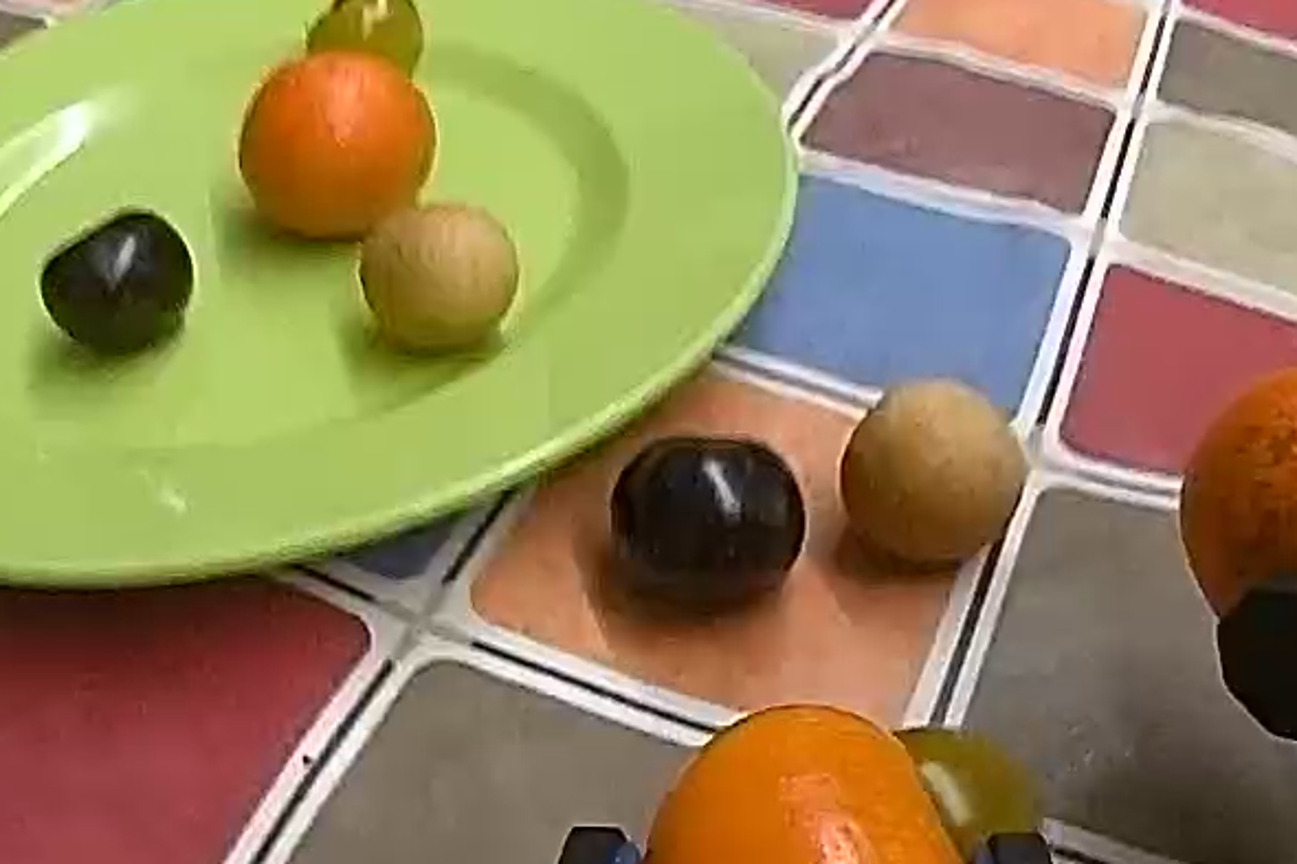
**One person says the dark plum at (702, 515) is left of the green tomato at (348, 9) in the camera view; another says right. Which word did the correct person use: right or left?**
right

**Sweeping across the picture rightward, which of the dark plum or the green tomato at (348, 9) gets touched first?**
the green tomato

**Plotting raw top-origin pixel (x, y) centers on a standard y-up chart, which point sits nearer the chart's bottom, the dark plum or the green tomato at (348, 9)?**
the green tomato

**In a depth map coloured red for near and blue for far, would the dark plum be redder than the green tomato at (348, 9)?**
yes

